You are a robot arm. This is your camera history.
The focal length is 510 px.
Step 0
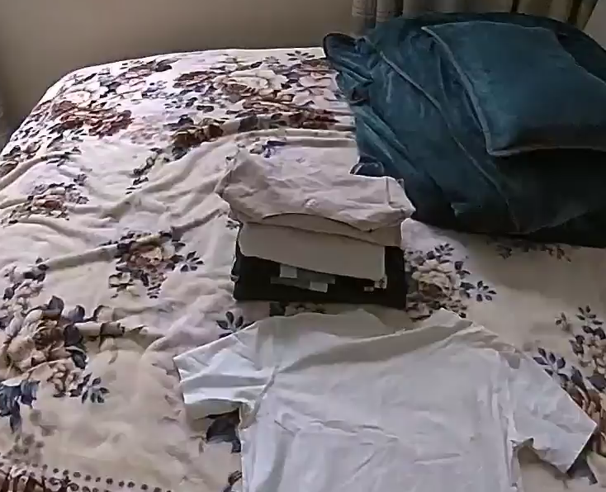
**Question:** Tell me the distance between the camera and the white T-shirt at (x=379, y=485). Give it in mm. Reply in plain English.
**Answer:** The range from the camera to the white T-shirt at (x=379, y=485) is 642 millimeters.

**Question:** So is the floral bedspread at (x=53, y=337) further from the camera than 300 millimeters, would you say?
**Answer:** Yes.

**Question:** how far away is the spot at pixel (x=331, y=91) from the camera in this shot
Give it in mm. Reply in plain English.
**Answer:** The spot at pixel (x=331, y=91) has a depth from the camera of 1274 millimeters.

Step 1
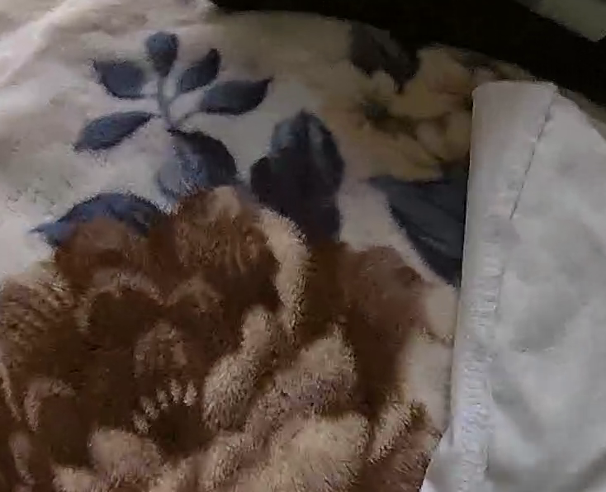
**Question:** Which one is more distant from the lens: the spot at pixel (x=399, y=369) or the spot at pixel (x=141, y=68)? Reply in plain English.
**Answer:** Of the spot at pixel (x=399, y=369) and the spot at pixel (x=141, y=68), the camera is farther from the spot at pixel (x=141, y=68).

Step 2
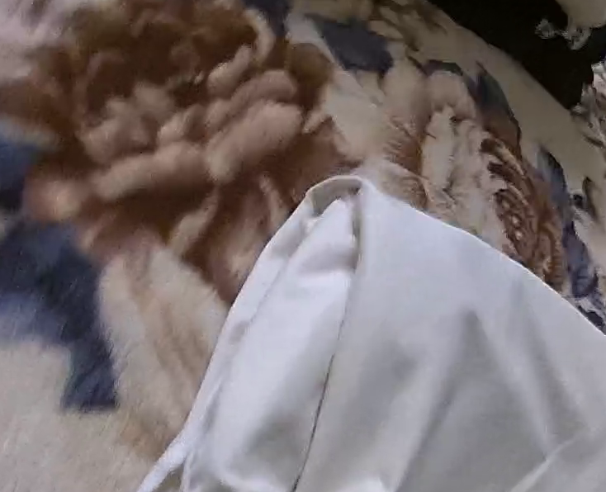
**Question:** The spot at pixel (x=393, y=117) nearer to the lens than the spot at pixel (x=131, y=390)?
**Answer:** No.

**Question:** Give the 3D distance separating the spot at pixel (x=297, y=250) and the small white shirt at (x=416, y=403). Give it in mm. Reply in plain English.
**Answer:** The real-world distance between the spot at pixel (x=297, y=250) and the small white shirt at (x=416, y=403) is approximately 61 millimeters.

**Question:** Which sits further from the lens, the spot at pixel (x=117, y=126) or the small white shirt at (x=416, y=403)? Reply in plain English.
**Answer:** Of the pair the small white shirt at (x=416, y=403) and the spot at pixel (x=117, y=126), the one farther out is the spot at pixel (x=117, y=126).

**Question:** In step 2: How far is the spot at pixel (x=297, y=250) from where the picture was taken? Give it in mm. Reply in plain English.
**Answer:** The distance between the lens and the spot at pixel (x=297, y=250) is 165 millimeters.

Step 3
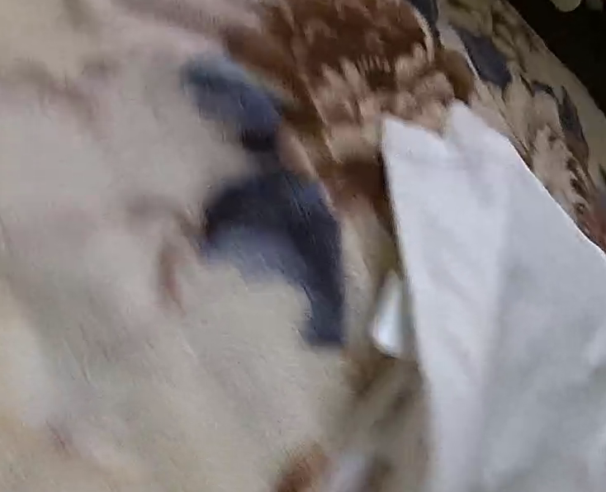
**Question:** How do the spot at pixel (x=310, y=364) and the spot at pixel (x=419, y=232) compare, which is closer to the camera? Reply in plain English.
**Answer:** Between the spot at pixel (x=310, y=364) and the spot at pixel (x=419, y=232), the one that comes first in depth is the spot at pixel (x=310, y=364).

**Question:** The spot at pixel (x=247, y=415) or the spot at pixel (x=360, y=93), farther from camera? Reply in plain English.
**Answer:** In this photo, of the spot at pixel (x=247, y=415) and the spot at pixel (x=360, y=93), the more distant one is the spot at pixel (x=360, y=93).

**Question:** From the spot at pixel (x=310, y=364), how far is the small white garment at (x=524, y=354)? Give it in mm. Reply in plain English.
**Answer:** The 3D distance between the spot at pixel (x=310, y=364) and the small white garment at (x=524, y=354) comes to 99 millimeters.

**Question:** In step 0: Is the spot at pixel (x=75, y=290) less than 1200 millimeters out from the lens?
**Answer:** Yes.

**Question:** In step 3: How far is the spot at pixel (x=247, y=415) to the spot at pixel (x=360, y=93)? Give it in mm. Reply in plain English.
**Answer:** Taking depth into account, the spot at pixel (x=247, y=415) and the spot at pixel (x=360, y=93) are 134 millimeters apart.

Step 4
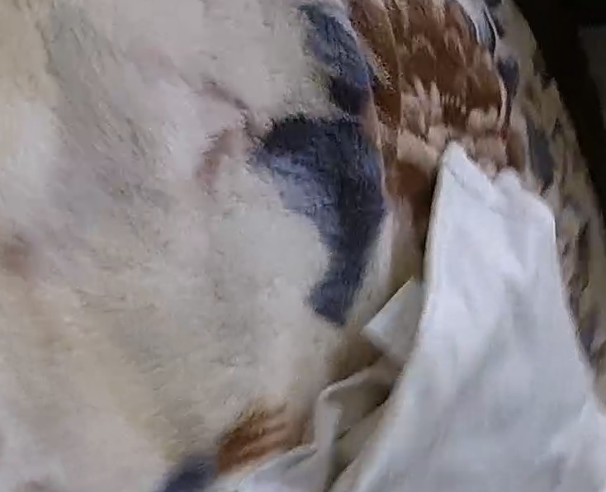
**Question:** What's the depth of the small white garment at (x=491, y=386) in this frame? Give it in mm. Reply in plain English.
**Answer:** From the viewpoint of this photo, the small white garment at (x=491, y=386) is 167 millimeters away.

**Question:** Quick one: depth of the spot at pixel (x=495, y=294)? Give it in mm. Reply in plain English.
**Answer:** As far as I can tell, the spot at pixel (x=495, y=294) is 174 millimeters from the camera.

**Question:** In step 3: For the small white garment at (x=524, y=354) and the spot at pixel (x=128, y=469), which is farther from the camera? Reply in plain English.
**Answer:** In terms of distance to the camera, between the small white garment at (x=524, y=354) and the spot at pixel (x=128, y=469) the larger belongs to the small white garment at (x=524, y=354).

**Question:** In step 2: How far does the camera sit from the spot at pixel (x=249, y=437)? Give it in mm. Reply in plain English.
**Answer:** The spot at pixel (x=249, y=437) is at a depth of 126 millimeters.

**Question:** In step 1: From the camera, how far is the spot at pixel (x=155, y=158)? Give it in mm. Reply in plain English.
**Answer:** The range from the camera to the spot at pixel (x=155, y=158) is 170 millimeters.

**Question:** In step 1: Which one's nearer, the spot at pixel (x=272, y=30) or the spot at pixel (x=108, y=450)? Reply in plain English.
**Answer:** Weighing the spot at pixel (x=272, y=30) against the spot at pixel (x=108, y=450) for camera distance, the nearer is the spot at pixel (x=108, y=450).

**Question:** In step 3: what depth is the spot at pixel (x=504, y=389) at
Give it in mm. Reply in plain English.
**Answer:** The spot at pixel (x=504, y=389) appears at a camera distance of 184 millimeters.

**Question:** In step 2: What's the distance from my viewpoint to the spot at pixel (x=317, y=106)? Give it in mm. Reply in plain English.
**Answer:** From the lens, the spot at pixel (x=317, y=106) is about 223 millimeters away.

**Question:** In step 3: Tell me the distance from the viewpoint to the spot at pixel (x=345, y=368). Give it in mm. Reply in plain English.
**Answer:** From where the picture was taken, the spot at pixel (x=345, y=368) is about 161 millimeters away.

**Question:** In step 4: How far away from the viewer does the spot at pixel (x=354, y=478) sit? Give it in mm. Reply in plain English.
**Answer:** Seen from the camera, the spot at pixel (x=354, y=478) lies at a depth of 123 millimeters.

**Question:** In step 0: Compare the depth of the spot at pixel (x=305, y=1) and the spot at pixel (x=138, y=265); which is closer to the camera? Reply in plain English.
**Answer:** Between the spot at pixel (x=138, y=265) and the spot at pixel (x=305, y=1), the nearer to the camera turns out to be the spot at pixel (x=138, y=265).

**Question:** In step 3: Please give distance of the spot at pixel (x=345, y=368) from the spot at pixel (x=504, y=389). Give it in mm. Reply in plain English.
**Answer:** The 3D distance between the spot at pixel (x=345, y=368) and the spot at pixel (x=504, y=389) comes to 72 millimeters.

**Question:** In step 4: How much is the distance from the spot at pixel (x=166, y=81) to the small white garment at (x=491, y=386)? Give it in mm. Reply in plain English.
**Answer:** The Euclidean distance from the spot at pixel (x=166, y=81) to the small white garment at (x=491, y=386) measures 144 millimeters.

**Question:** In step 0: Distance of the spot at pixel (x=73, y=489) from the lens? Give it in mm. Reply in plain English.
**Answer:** In camera coordinates, the spot at pixel (x=73, y=489) has a depth of 604 millimeters.

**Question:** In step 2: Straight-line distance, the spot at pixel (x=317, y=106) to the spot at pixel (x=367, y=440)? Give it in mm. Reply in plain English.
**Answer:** As the crow flies, the spot at pixel (x=317, y=106) to the spot at pixel (x=367, y=440) is 148 millimeters.

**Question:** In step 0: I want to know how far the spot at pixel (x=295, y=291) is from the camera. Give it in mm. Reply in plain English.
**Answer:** As far as I can tell, the spot at pixel (x=295, y=291) is 819 millimeters from the camera.

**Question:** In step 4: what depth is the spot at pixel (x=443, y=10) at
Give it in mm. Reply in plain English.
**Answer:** The estimated depth of the spot at pixel (x=443, y=10) from the camera is 219 millimeters.

